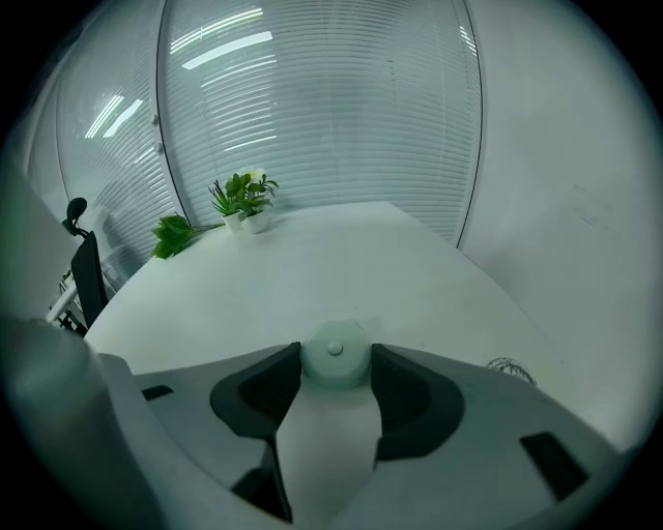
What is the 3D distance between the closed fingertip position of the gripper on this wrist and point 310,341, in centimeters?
1.5

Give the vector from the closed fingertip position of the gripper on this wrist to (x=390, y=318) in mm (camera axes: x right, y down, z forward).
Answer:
(60, -6, 34)

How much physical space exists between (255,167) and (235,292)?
0.414 meters

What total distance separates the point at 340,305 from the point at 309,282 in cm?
5.4

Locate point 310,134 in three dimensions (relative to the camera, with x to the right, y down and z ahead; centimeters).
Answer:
(-6.7, -38.5, 36.1)

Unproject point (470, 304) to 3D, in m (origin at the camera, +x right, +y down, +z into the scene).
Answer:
(0.149, 0.039, 0.136)

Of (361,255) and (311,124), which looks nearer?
(361,255)

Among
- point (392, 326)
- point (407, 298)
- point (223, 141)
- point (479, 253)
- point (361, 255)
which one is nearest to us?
point (392, 326)

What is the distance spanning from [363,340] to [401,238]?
8.34 inches

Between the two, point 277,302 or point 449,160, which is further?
point 449,160

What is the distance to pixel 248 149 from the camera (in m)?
0.362

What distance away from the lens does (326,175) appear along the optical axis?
43.6 centimetres

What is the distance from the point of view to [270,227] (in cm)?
36.4

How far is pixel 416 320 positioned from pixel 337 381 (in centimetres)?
9.3

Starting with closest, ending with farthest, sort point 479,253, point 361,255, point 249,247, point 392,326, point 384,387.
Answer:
point 384,387, point 392,326, point 361,255, point 249,247, point 479,253

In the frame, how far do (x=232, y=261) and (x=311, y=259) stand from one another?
14.8cm

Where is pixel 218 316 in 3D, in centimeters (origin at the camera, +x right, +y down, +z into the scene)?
(-13.6, 5.6, 15.6)

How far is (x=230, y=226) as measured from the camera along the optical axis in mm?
358

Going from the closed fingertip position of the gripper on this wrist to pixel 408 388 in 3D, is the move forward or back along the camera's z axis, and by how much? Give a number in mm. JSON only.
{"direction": "back", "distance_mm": 50}

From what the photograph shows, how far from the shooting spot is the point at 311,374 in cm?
9.0

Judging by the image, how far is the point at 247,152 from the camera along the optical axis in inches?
14.44

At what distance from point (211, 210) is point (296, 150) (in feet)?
1.173

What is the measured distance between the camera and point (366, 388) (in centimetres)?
9.6

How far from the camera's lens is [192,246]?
34.7 centimetres

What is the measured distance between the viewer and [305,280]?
0.195 meters

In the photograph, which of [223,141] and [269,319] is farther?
[223,141]

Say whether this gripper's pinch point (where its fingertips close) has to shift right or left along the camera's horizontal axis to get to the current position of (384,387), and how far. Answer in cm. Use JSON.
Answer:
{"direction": "right", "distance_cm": 3.6}
